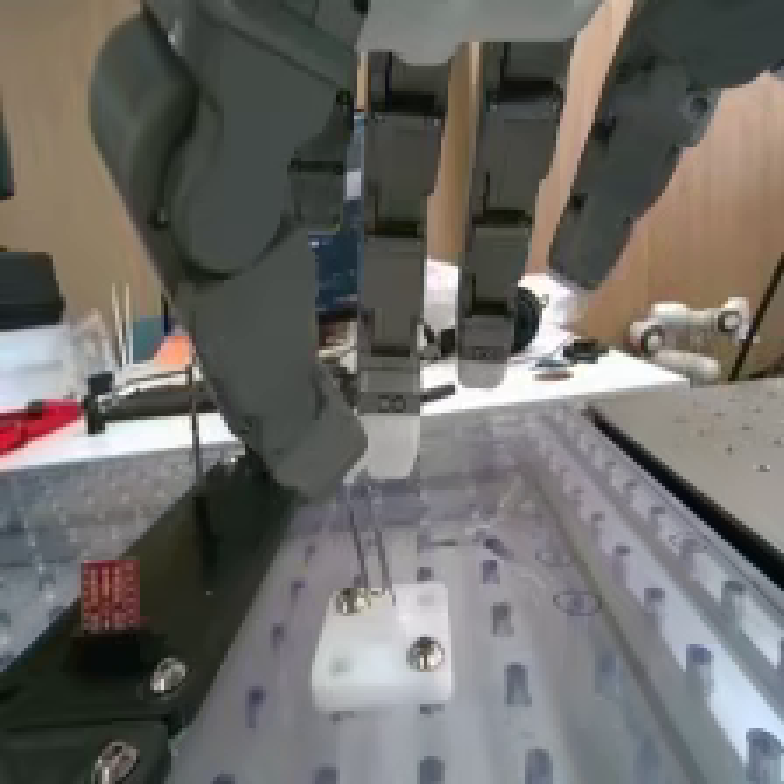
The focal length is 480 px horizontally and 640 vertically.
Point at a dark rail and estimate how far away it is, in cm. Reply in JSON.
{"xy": [183, 586], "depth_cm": 18.3}
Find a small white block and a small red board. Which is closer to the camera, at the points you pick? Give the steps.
Small white block: at (376, 680), depth ≈ 13.0 cm
Small red board: at (110, 596), depth ≈ 15.4 cm
Comparison: 13.0 < 15.4
Closer: small white block
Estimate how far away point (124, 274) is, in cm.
270.8
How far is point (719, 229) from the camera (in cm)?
250.5
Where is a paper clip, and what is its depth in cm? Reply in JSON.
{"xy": [369, 547], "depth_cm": 20.8}
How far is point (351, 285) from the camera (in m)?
0.969
